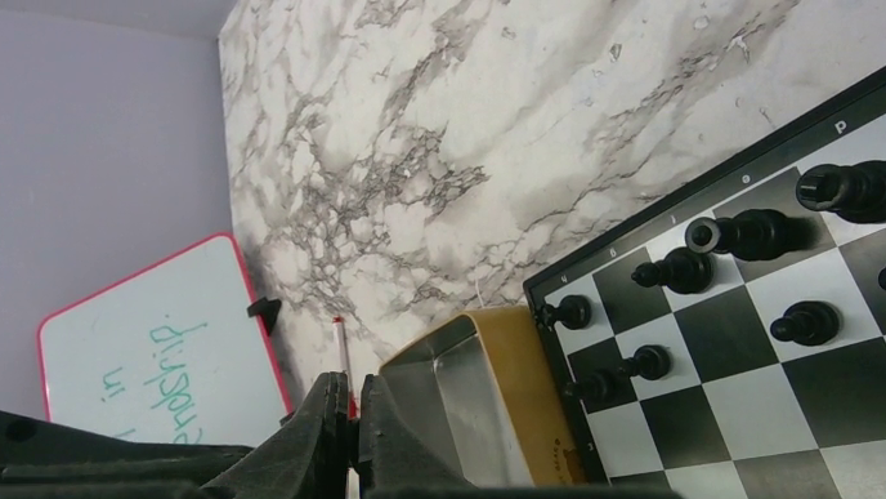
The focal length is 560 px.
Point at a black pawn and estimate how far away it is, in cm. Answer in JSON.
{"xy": [809, 325], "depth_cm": 19.0}
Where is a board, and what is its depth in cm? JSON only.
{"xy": [160, 374], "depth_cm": 67.1}
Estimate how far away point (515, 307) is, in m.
0.314
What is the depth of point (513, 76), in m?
0.326
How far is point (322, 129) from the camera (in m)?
0.543
